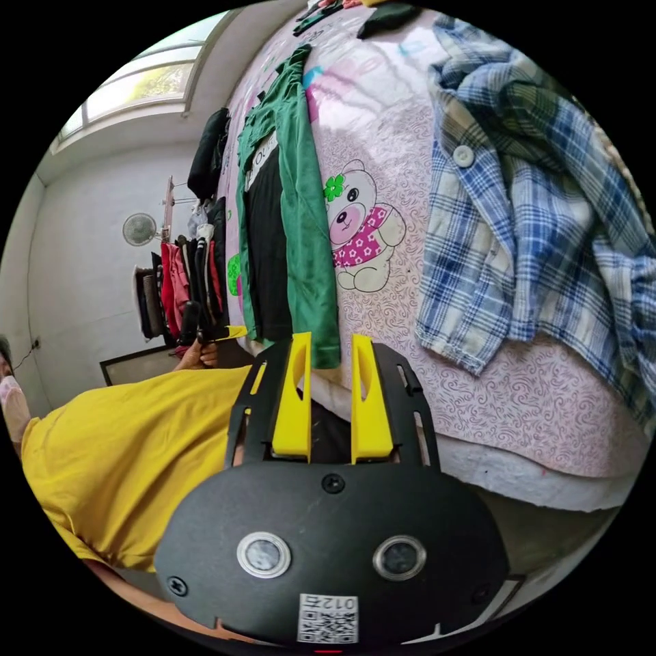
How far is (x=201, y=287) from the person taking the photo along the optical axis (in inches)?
26.92

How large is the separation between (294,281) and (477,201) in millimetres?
228

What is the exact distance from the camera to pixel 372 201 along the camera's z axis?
0.153 meters

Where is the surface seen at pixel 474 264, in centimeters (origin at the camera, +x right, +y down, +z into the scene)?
(9.5, -4.5, 9.9)

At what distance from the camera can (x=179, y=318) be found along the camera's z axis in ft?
2.157

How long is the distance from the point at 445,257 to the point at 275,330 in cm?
30.3

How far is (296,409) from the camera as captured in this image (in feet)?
0.234

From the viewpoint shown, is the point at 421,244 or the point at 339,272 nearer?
the point at 421,244

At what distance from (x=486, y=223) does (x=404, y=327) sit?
0.327 ft

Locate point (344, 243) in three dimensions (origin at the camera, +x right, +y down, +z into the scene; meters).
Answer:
(0.015, -0.096, 0.190)

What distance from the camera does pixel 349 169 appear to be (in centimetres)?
16.5

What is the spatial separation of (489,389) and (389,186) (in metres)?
0.182

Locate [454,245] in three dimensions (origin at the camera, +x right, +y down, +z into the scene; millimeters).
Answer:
(82, -58, 103)

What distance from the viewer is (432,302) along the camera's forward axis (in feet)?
0.393

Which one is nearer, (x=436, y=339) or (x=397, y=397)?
(x=397, y=397)

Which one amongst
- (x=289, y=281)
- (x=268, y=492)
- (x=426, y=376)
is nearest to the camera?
(x=268, y=492)

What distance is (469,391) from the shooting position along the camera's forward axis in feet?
0.373

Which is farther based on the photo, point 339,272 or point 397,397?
point 339,272

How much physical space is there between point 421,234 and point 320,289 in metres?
0.125

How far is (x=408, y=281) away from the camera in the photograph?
139 millimetres

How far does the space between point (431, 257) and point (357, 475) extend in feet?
0.426

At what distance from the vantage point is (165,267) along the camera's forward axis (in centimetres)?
61.0

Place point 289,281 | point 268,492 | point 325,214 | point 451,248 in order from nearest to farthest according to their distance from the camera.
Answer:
point 268,492 < point 451,248 < point 325,214 < point 289,281
